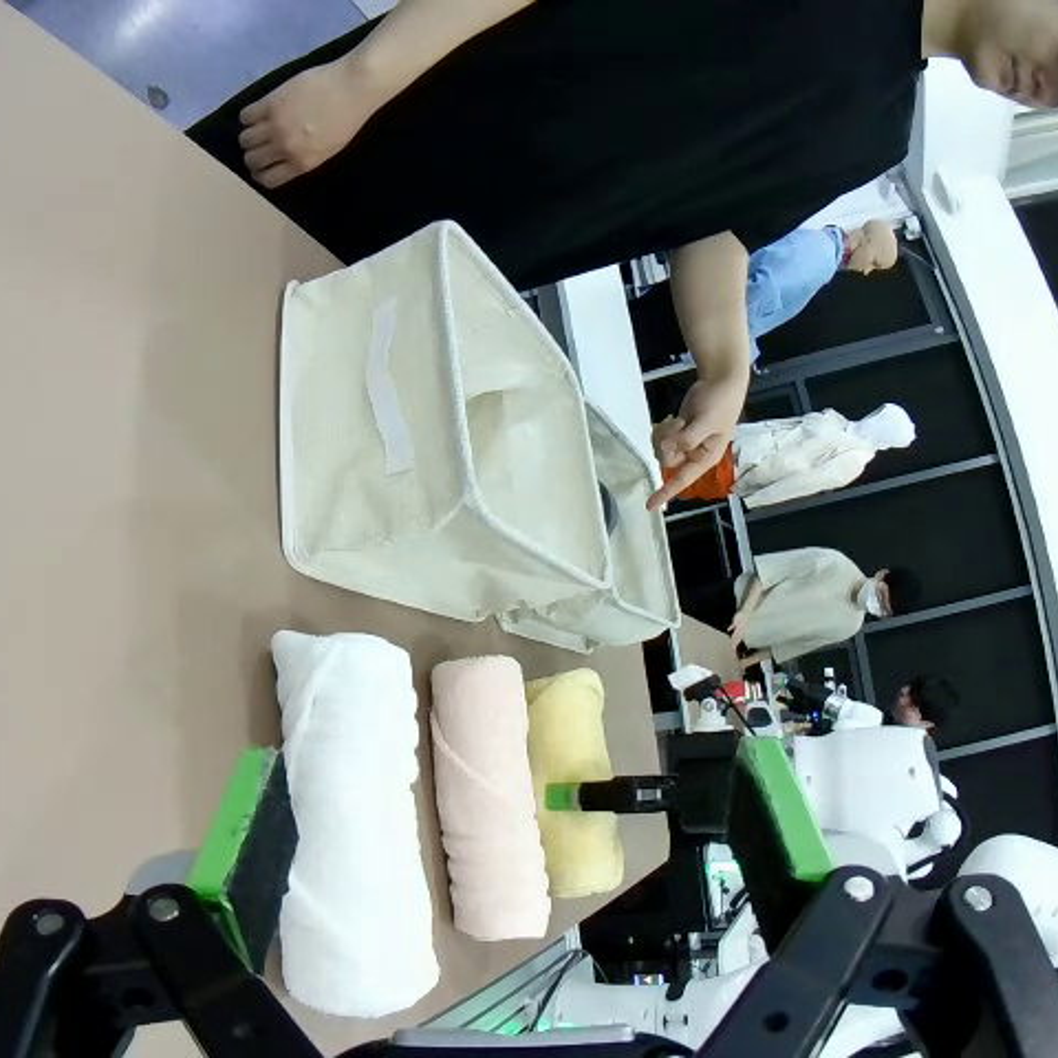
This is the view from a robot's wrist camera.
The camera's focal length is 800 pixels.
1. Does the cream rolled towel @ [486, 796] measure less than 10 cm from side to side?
yes
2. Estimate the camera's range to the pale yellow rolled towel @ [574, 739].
about 70.9 cm
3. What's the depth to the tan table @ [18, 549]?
about 30.7 cm
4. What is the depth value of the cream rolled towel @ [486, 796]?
about 55.3 cm
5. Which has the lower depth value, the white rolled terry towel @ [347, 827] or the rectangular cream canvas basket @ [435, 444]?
the white rolled terry towel
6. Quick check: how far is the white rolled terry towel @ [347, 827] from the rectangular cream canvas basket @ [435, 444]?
about 22.2 cm
